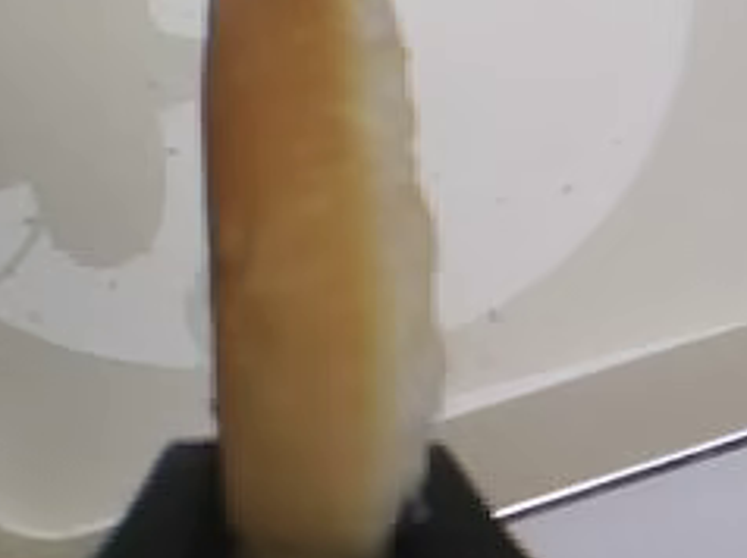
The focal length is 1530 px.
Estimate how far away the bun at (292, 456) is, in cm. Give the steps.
True size: about 1.3 cm
Endpoints: (221, 460), (425, 451)
Size in pixels = sqrt((425 - 221)^2 + (460 - 451)^2) = 204 px
Distance = focal length * true size / size in pixels = 1530 * 1.3 / 204 = 9.8 cm
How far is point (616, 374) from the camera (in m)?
0.287
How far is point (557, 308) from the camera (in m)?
0.283
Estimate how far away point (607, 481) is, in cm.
26.5
